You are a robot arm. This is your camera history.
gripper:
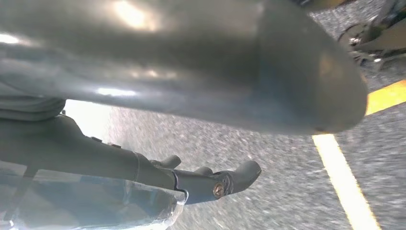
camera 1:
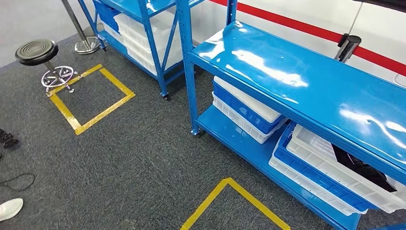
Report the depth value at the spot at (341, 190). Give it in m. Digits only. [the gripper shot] 0.543
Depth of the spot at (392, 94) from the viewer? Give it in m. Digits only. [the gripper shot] 0.482
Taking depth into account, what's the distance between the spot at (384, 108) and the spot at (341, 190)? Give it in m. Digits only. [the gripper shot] 0.232
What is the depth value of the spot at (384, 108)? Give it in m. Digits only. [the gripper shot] 0.491
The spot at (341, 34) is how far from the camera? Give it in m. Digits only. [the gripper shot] 0.551
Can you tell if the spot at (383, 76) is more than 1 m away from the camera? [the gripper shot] Nope
